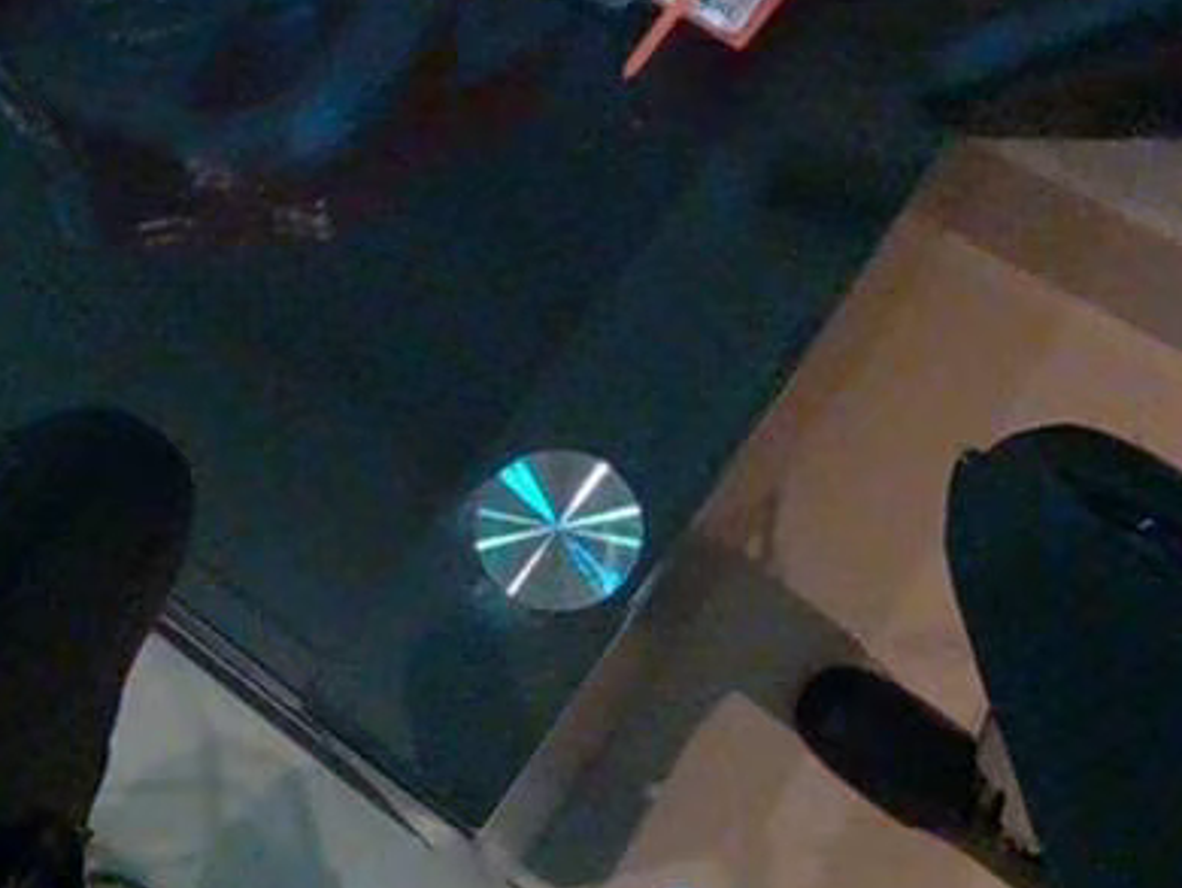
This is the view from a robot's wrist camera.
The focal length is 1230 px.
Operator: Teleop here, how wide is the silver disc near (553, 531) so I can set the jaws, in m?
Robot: 0.029
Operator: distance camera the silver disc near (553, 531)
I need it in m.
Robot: 0.208
